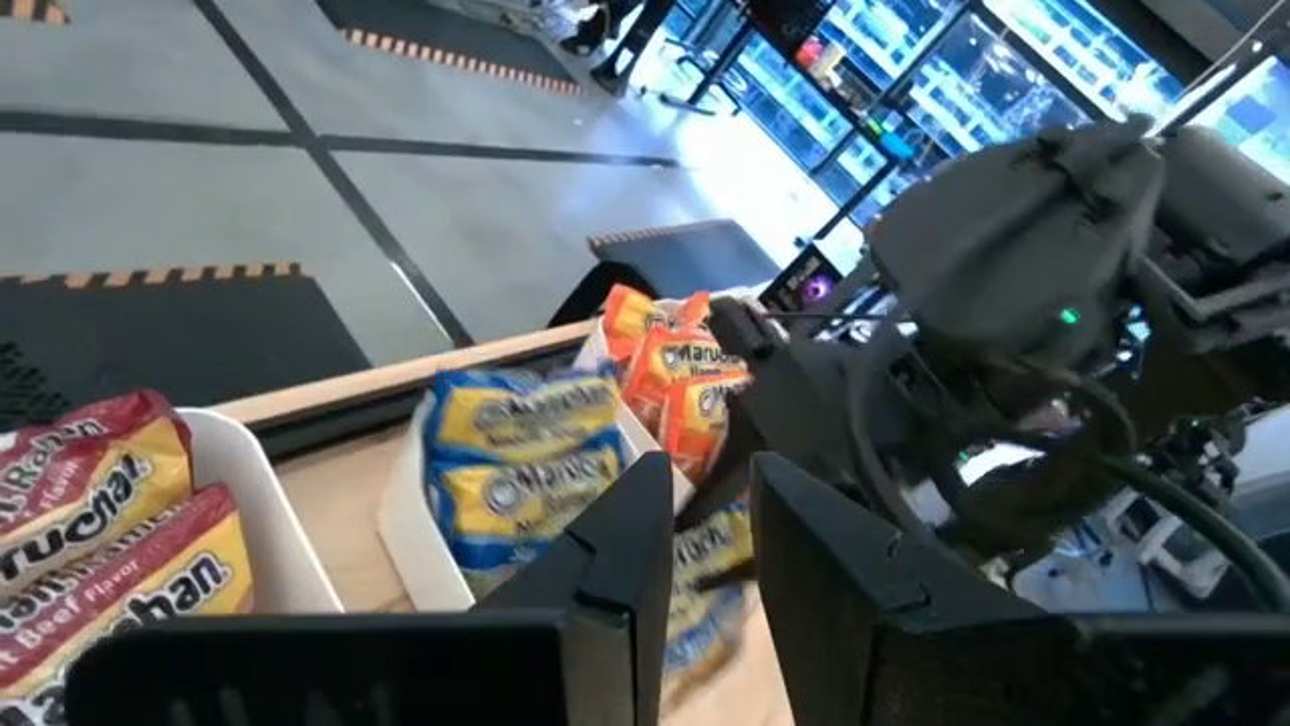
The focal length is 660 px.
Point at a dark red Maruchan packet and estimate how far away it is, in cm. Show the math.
Pixel: (95, 470)
Edge pixels: (63, 418), (104, 542)
Size in the image = √((104 - 63)² + (542 - 418)²) = 131 px
Physical size ≈ 4.3 cm
Distance from the camera = focal length · physical size / size in the image = 660 · 4.3 / 131 = 21.7 cm
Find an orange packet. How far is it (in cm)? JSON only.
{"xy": [696, 414], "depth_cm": 47.8}
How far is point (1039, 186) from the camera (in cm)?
19.4
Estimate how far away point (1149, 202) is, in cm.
19.3
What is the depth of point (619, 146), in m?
3.546
